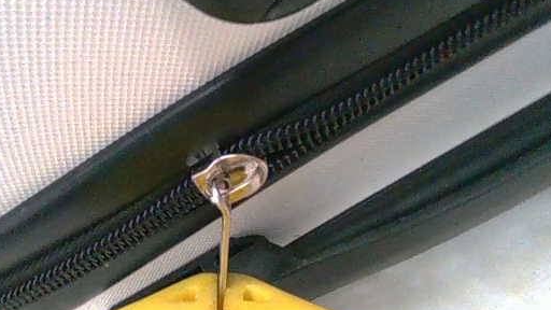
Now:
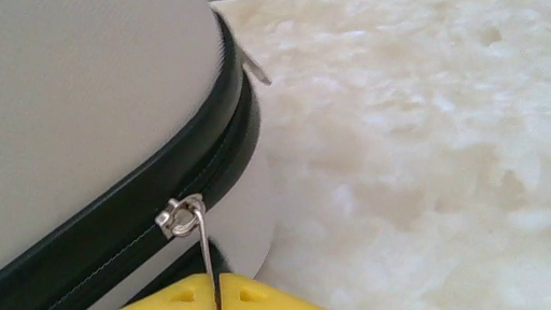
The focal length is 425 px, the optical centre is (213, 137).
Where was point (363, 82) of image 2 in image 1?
out of view
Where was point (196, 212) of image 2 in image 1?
moved
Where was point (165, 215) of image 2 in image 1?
moved
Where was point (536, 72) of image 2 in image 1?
out of view
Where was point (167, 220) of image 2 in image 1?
moved
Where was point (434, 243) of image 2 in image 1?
out of view
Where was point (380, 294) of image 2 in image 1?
out of view
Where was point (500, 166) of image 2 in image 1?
out of view
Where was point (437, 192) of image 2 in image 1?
out of view
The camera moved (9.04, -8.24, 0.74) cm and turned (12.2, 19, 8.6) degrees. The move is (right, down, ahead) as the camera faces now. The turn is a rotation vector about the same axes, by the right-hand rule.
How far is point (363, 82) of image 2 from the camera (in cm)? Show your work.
In image 1: out of view, so can't triangulate
Estimated depth ≈ 27.0 cm
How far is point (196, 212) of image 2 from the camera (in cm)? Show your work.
In image 1: it moved, so can't triangulate
Estimated depth ≈ 11.1 cm
